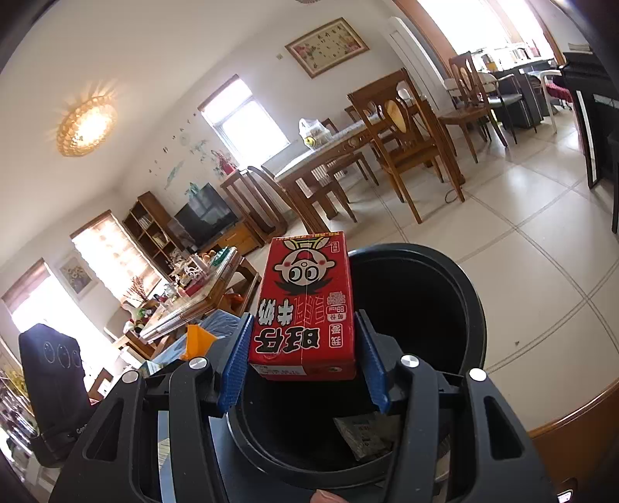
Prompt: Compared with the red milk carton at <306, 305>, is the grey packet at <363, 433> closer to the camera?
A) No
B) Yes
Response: A

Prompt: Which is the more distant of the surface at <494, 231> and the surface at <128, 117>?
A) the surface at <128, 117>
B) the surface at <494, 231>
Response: A

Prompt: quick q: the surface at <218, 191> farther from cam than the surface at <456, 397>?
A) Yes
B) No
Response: A

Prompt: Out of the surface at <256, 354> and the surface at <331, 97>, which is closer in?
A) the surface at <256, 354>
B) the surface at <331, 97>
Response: A

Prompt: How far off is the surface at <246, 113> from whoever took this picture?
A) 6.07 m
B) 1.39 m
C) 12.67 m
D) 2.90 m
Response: D

